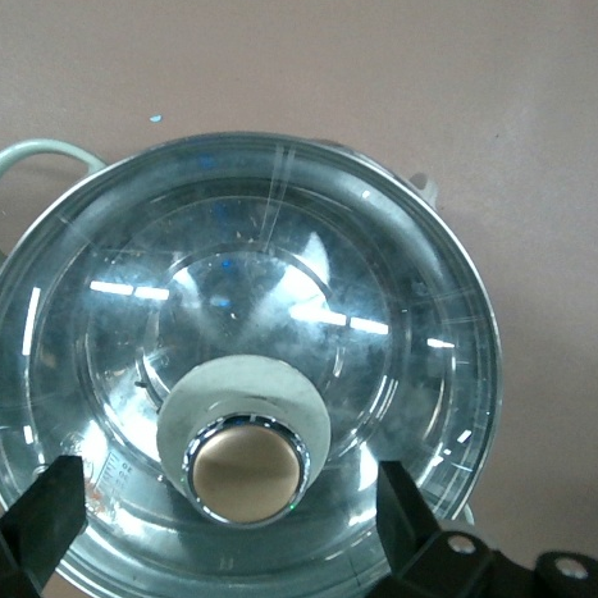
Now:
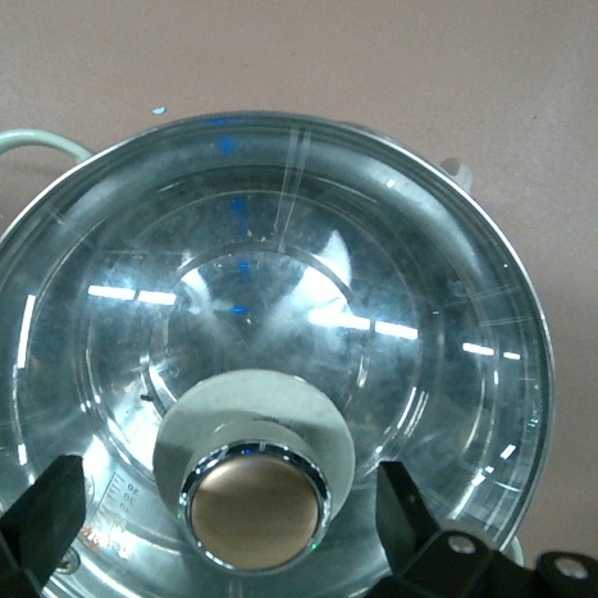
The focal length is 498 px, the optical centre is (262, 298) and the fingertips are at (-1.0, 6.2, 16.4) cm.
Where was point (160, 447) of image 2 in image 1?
[163, 422]
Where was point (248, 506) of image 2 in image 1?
[240, 468]
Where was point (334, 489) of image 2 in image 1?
[313, 458]
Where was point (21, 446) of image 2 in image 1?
[26, 427]
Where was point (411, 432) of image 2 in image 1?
[382, 416]
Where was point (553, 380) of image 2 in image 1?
[499, 370]
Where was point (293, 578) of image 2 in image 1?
[278, 548]
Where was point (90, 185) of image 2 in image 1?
[98, 193]
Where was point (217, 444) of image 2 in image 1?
[213, 417]
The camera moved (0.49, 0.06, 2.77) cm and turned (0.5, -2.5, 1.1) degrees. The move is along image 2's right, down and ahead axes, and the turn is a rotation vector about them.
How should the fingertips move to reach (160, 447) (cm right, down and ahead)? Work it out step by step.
Match in image 1: (163, 422)
Lens distortion: small
With the camera's turn undone = (163, 422) rotated by (-0.5, 2.5, -1.1) degrees = (188, 427)
Shift in x = 188 − 160 = 28 px
Pixels from centre = 188 − 262 = -74 px
Depth = (focal length × move right − pixels from centre × move ahead) ÷ shift = (498 × 0.49 − (-74) × 2.77) ÷ 28 = (244.02 − (-204.98)) ÷ 28 = 449 ÷ 28 = 16.0 cm
Right of the camera = (x − centre x) × depth ÷ focal length = (160 − 262) × 16.0 ÷ 498 = -3.3 cm
Down from the camera = (y − centre y) × depth ÷ focal length = (447 − 298) × 16.0 ÷ 498 = 4.8 cm
Offset = (right, down, depth) − fingertips = (-3.3, 4.8, 16.0) − (-1.0, 6.2, 16.4) = (-2.3, -1.4, -0.4) cm
Would closing now pinch that exact spot? maybe
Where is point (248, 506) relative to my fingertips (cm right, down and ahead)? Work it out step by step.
Match in image 1: (240, 468)
Lens distortion: small
With the camera's turn undone = (240, 468) rotated by (-0.5, 2.5, -1.1) degrees = (265, 473)
Shift in y = 473 − 506 = -33 px
Pixels from centre = 473 − 298 = 175 px
Depth = (focal length × move down − pixels from centre × move ahead) ÷ shift = (498 × 0.06 − 175 × 2.77) ÷ (-33) = (29.88 − 484.75) ÷ (-33) = -454.87 ÷ (-33) = 13.8 cm
Right of the camera = (x − centre x) × depth ÷ focal length = (248 − 262) × 13.8 ÷ 498 = -0.4 cm
Down from the camera = (y − centre y) × depth ÷ focal length = (506 − 298) × 13.8 ÷ 498 = 5.8 cm
Offset = (right, down, depth) − fingertips = (-0.4, 5.8, 13.8) − (-1.0, 6.2, 16.4) = (0.6, -0.4, -2.6) cm
Would closing now pinch that exact spot? maybe
